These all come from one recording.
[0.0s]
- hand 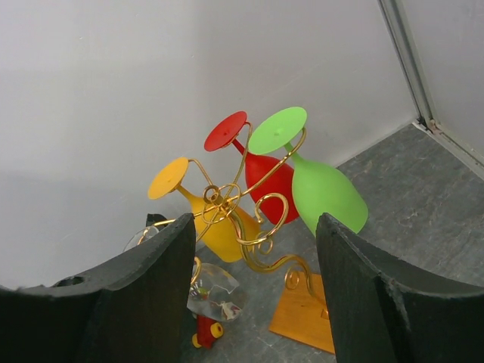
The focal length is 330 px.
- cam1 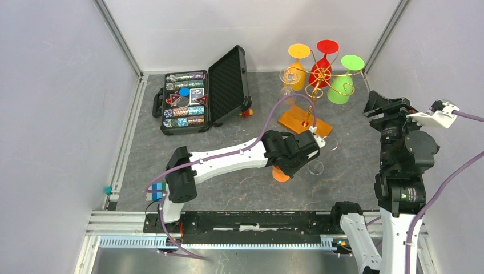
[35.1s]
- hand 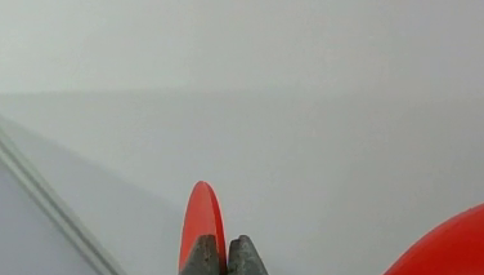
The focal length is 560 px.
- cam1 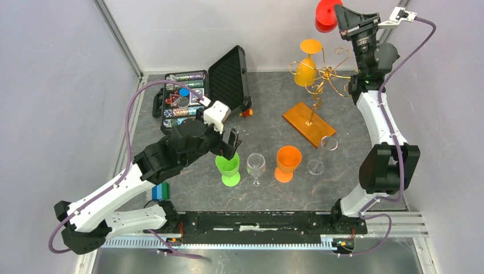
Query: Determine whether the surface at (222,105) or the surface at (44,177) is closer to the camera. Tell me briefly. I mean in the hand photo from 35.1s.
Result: Looks like the surface at (222,105).
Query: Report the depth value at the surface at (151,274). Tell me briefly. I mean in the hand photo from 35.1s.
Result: 901 mm.
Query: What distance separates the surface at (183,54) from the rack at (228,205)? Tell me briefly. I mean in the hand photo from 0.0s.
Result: It's about 380 mm.
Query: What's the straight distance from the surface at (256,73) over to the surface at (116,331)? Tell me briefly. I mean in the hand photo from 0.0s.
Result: About 647 mm apart.
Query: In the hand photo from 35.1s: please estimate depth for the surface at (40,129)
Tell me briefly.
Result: Its depth is about 878 mm.
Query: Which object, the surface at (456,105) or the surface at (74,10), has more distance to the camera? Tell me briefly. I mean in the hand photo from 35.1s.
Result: the surface at (74,10)
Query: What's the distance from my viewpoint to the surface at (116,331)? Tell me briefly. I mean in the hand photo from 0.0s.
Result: 67 mm, roughly.
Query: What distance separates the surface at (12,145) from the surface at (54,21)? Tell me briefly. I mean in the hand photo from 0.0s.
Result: Looks like 283 mm.
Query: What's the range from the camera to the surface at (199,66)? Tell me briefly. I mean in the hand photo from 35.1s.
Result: About 578 mm from the camera.
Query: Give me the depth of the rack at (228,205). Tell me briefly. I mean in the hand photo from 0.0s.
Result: 379 mm, roughly.
